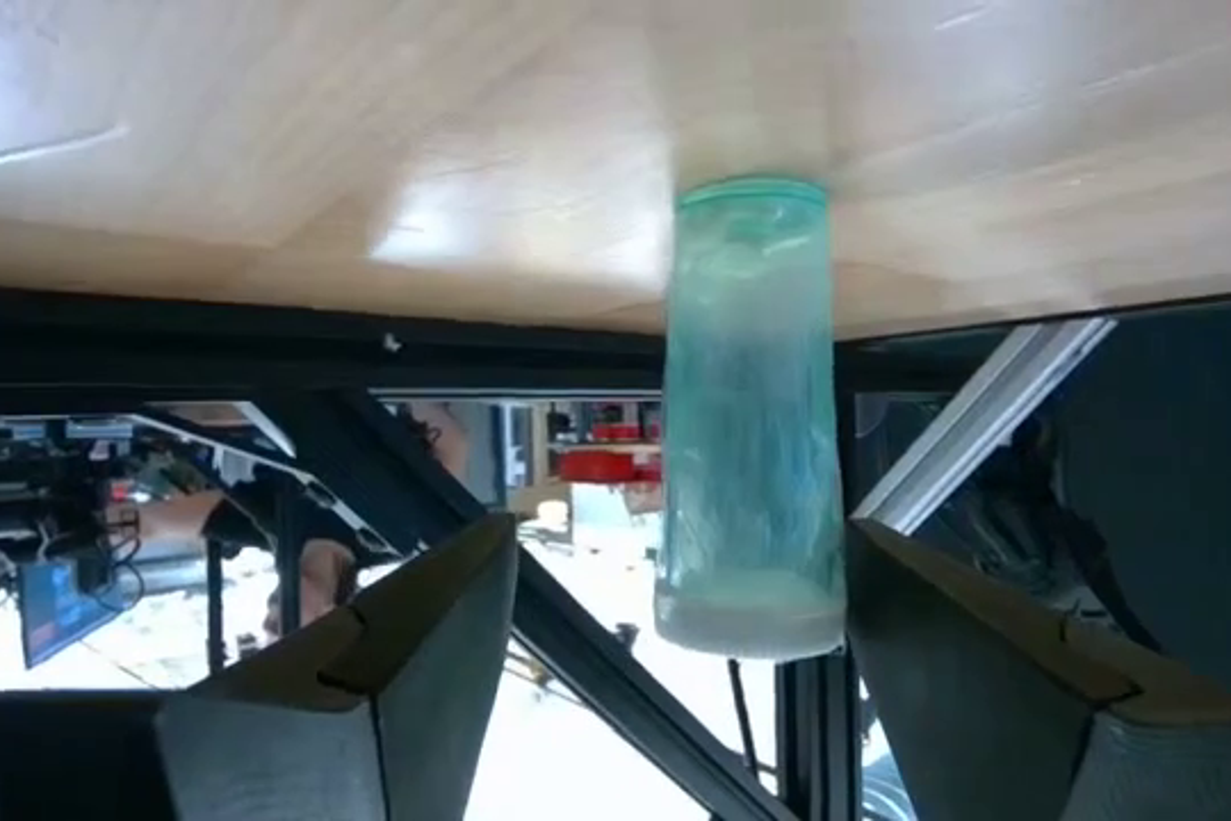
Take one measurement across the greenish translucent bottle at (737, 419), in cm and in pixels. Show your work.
Real size ≈ 2.4 cm
Edges: (664, 419), (835, 419)
Apparent size = 835 - 664 = 171 px
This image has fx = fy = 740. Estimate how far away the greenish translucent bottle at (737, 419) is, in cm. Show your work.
Distance = focal length × real size / apparent size = 740 × 2.4 / 171 = 10.4 cm
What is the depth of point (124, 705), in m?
0.035
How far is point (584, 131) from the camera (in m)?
0.079
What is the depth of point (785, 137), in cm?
8.2
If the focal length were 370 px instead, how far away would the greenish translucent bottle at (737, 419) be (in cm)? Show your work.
Distance = focal length × real size / apparent size = 370 × 2.4 / 171 = 5.2 cm
